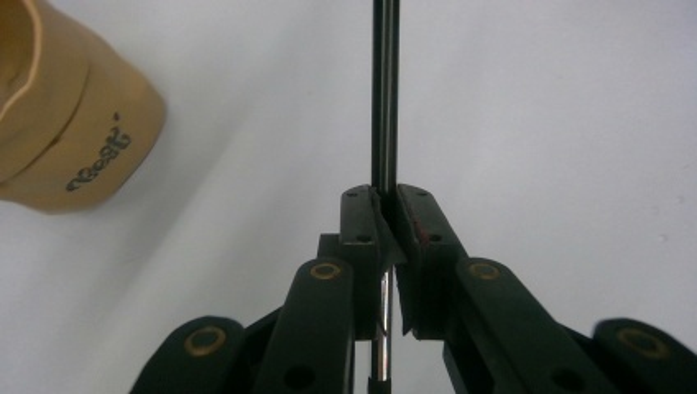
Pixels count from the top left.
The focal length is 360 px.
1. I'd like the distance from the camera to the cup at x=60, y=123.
Approx. 121mm.
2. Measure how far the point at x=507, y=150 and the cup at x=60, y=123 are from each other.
Approx. 195mm.
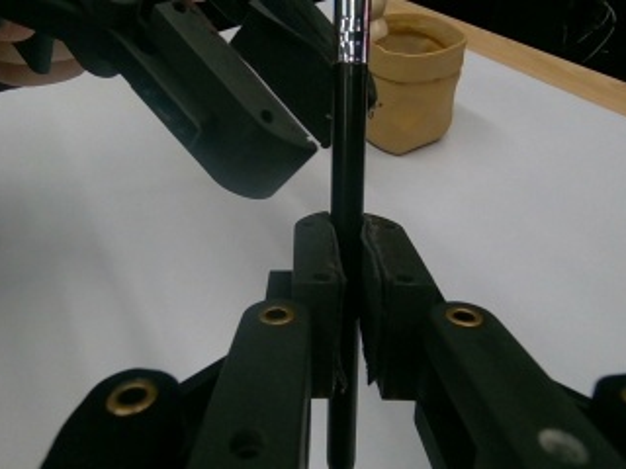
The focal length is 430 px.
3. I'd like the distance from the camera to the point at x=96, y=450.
Approx. 50mm.
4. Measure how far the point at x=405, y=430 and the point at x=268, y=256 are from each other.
Approx. 120mm.
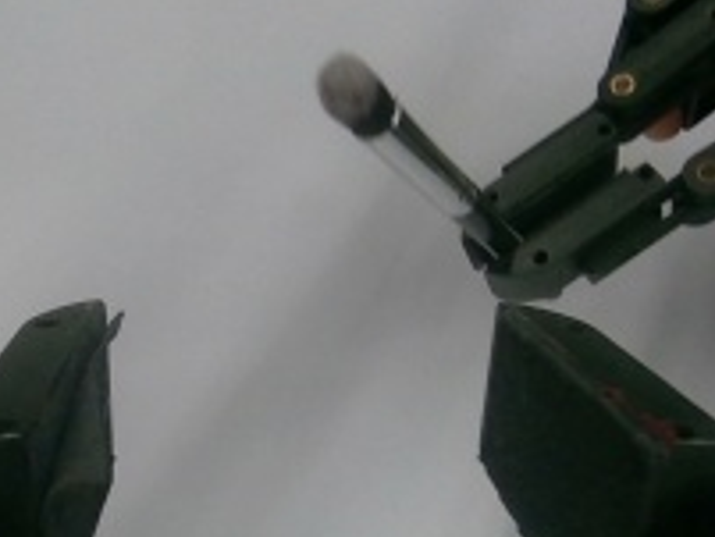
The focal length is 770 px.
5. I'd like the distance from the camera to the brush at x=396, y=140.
Approx. 113mm.
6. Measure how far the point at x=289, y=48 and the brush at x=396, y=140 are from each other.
Approx. 264mm.
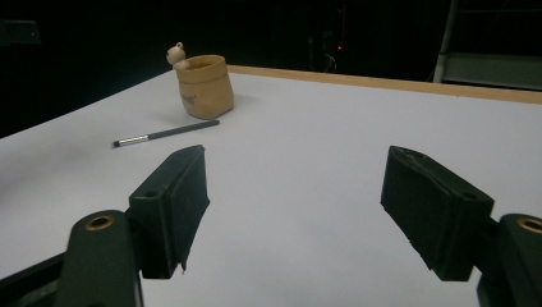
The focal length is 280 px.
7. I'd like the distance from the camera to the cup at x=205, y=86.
Approx. 388mm.
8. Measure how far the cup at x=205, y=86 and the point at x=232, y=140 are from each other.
Approx. 93mm.
